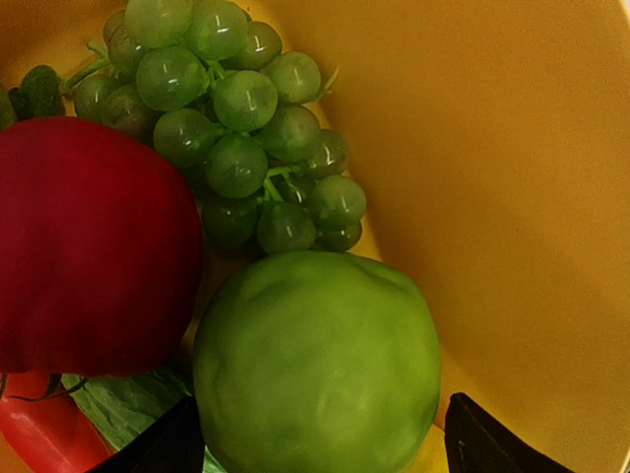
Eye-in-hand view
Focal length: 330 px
Relative to the cucumber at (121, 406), is a rightward gripper move in the camera view a move toward or away from it?

Away from

Looking through the wrist camera, on which side of the gripper would you not find the cucumber: right or left?

Right

